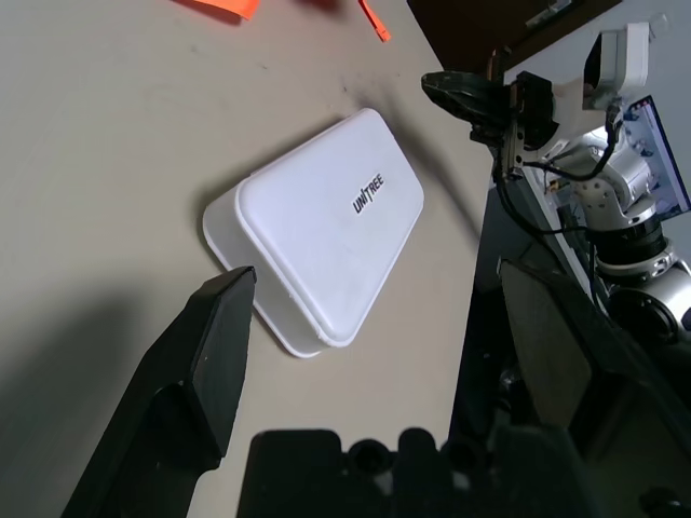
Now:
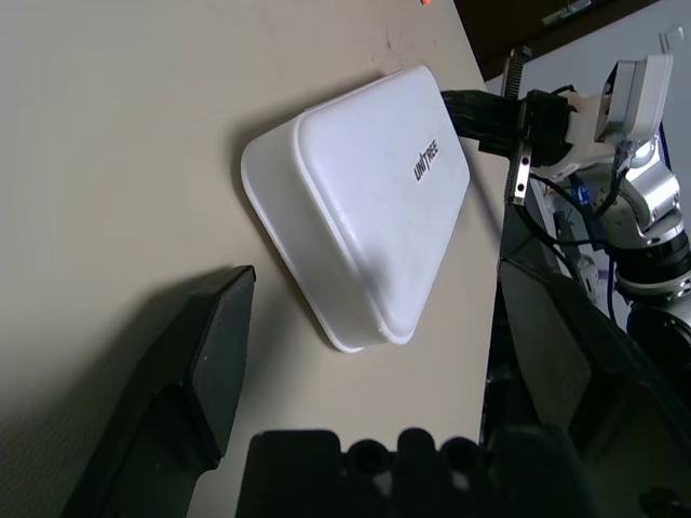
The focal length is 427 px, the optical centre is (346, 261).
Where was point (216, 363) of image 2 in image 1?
on the gripper
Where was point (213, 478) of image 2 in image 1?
hidden
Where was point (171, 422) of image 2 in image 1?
on the gripper
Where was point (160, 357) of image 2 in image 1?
on the gripper
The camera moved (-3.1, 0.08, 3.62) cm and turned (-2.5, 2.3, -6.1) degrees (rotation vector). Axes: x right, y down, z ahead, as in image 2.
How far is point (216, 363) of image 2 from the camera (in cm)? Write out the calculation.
In image 1: it moves with the camera, so can't triangulate
Depth by eye ≈ 9.1 cm
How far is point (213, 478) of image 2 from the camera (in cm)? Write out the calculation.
In image 1: hidden, so can't triangulate
Depth by eye ≈ 11.1 cm
